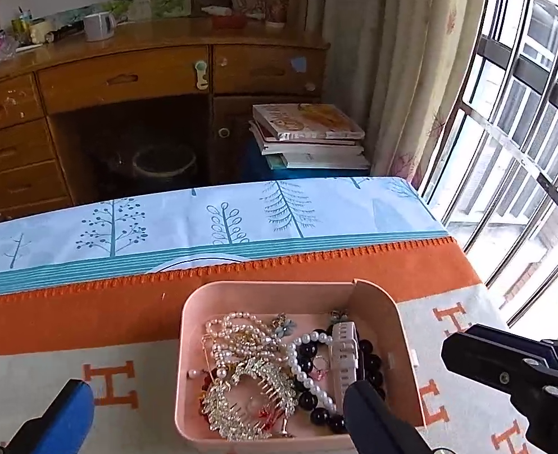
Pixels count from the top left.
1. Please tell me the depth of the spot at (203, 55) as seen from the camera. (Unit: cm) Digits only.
85.8
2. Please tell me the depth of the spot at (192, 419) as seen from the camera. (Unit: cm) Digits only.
22.1
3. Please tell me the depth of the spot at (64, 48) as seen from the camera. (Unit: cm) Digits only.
81.9
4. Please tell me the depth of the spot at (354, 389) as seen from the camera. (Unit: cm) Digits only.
9.9
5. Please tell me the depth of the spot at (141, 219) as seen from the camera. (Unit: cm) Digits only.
37.8
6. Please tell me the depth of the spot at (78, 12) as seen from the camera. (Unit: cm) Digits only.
101.6
